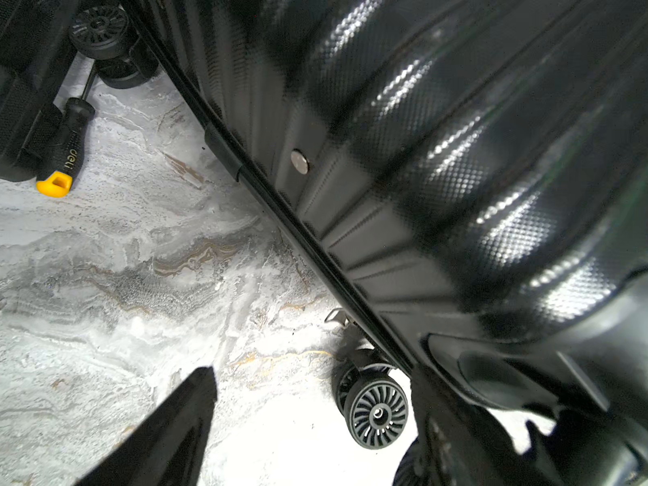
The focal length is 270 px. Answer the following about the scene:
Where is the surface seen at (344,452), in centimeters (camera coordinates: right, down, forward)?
(1.8, 17.5, 24.9)

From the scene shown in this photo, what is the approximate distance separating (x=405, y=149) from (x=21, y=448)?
331mm

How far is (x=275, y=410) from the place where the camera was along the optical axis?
0.799 ft

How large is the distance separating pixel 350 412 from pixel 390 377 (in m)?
0.042

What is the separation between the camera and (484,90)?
65 mm

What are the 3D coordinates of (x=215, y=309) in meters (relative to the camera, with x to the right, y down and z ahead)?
(-0.099, 0.056, 0.247)

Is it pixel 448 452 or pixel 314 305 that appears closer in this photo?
pixel 448 452

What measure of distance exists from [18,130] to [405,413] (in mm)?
371

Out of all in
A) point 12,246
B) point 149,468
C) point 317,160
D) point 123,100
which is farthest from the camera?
point 123,100

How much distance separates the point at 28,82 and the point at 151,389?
24.7 centimetres

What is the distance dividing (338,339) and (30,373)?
0.252 meters

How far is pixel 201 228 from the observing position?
256 millimetres

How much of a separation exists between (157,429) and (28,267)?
26.4cm

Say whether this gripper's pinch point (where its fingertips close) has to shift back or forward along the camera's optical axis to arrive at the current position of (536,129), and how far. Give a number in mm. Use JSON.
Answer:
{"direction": "back", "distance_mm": 33}

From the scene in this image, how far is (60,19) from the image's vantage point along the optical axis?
0.737 ft

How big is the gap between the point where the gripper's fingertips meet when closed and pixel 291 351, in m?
0.166

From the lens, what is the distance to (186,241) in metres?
0.252

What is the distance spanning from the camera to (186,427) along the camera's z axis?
0.077m

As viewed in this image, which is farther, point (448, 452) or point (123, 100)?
point (123, 100)

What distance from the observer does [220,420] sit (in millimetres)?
234

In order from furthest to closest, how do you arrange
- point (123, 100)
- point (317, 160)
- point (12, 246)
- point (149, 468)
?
point (123, 100) → point (12, 246) → point (317, 160) → point (149, 468)

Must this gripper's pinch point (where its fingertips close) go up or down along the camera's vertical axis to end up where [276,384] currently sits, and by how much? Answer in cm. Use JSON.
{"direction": "down", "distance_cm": 7.1}

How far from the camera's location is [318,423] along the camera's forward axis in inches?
9.80

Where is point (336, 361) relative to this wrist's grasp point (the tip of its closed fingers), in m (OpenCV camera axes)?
(0.014, 0.057, 0.164)

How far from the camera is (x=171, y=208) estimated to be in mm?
254

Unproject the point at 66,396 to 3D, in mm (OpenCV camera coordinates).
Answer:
(-206, 114, 215)

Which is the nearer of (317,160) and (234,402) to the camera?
(317,160)
